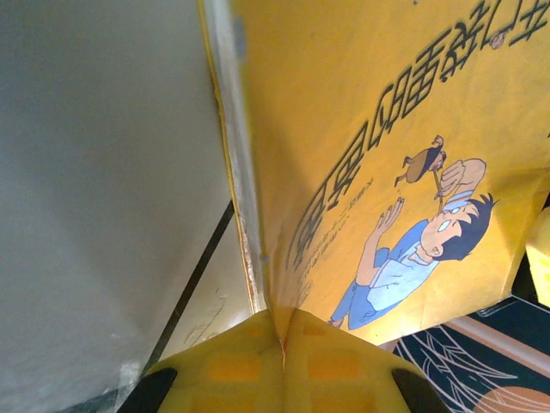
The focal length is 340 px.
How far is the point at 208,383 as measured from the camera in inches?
2.39

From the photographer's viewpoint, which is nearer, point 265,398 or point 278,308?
point 265,398

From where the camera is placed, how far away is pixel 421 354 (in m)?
0.807

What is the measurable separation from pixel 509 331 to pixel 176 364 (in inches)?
36.54

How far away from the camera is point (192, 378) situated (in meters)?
0.062

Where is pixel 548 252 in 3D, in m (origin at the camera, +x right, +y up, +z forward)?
(0.104, -0.017, 0.127)

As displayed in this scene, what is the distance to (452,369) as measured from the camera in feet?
2.562

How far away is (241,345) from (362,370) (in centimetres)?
2.6

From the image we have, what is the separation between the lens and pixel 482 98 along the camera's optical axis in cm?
11.9

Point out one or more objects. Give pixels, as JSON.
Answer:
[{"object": "yellow book", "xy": [387, 129]}]

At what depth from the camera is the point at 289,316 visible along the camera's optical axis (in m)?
0.094

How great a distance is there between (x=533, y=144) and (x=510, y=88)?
0.032 m

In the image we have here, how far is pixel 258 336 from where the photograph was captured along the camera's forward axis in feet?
0.255

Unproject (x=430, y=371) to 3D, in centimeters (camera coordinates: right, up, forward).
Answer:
(36.9, -38.3, 79.4)

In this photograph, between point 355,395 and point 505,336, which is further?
point 505,336

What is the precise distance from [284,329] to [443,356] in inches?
34.47

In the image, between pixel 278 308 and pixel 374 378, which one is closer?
pixel 374 378

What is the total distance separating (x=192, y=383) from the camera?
0.197ft
